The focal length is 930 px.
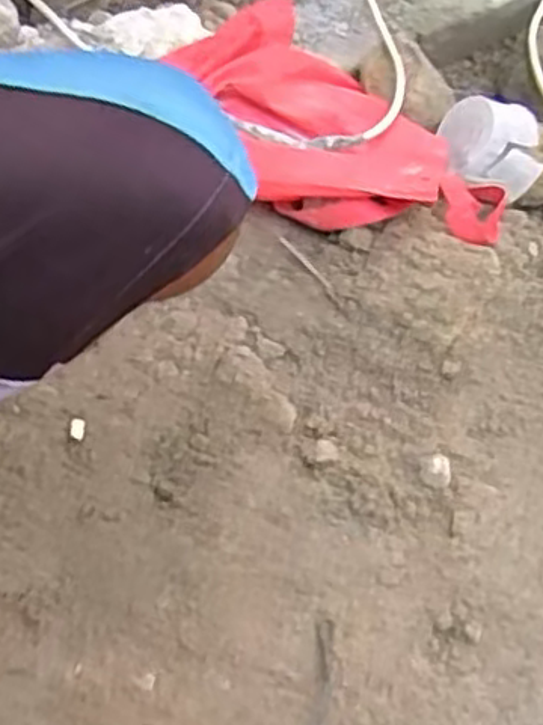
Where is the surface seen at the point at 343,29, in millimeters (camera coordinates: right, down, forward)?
(84, -391, 1059)

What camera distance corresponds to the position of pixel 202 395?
78.0 cm

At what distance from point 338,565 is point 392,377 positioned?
0.18 metres

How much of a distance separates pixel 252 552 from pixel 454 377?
0.798 ft

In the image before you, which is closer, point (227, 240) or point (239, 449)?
point (227, 240)

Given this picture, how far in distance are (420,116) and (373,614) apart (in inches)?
22.63

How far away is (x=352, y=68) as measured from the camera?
101.8cm

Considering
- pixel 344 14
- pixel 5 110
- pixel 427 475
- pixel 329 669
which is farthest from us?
pixel 344 14

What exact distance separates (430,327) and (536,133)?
286 millimetres

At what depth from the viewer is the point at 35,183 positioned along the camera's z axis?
39.7cm

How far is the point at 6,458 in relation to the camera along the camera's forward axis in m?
0.73

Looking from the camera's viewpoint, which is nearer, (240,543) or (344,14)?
(240,543)

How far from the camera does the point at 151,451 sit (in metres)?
0.74

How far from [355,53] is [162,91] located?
662 mm

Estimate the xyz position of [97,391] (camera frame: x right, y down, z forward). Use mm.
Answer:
(-144, 22, 780)

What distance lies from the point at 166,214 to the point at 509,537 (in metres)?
0.43

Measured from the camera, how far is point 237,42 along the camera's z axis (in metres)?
0.93

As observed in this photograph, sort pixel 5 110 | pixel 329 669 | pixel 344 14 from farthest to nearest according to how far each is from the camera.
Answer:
pixel 344 14 → pixel 329 669 → pixel 5 110

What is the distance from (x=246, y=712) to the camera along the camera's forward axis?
0.64 m

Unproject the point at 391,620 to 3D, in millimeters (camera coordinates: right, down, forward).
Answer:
(83, 177, 670)

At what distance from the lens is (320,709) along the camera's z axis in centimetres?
63.8

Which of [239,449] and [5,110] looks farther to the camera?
[239,449]

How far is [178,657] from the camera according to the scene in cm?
65.0
